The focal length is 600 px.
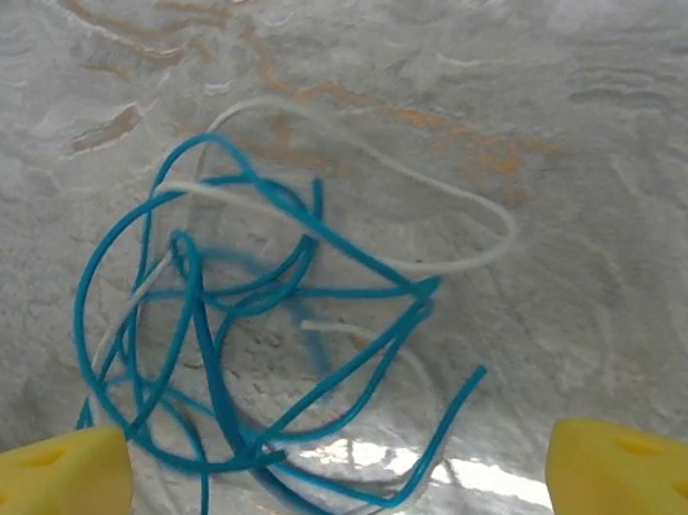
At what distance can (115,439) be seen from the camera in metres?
0.091

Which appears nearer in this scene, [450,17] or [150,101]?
[450,17]

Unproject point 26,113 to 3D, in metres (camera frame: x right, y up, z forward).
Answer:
(-0.091, 0.041, 0.166)

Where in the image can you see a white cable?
(488, 261)

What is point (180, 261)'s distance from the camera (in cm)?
15.1

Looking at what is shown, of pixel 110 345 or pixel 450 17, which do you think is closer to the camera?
pixel 450 17

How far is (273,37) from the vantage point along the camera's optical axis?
5.37 inches

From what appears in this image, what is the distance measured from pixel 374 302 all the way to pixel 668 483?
0.232 feet

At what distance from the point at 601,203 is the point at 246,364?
0.088m

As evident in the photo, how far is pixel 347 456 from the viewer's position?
13.9cm

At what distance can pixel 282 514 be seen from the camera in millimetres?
146

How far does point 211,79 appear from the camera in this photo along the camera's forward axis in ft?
0.470

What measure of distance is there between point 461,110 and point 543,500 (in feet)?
0.268

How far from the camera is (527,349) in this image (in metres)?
0.122

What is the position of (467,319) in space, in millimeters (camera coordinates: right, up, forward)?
(26, -13, 126)

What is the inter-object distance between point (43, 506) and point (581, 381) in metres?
0.096

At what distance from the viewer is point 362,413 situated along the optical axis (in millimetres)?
137

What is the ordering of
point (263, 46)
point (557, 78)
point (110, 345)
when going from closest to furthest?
1. point (557, 78)
2. point (263, 46)
3. point (110, 345)
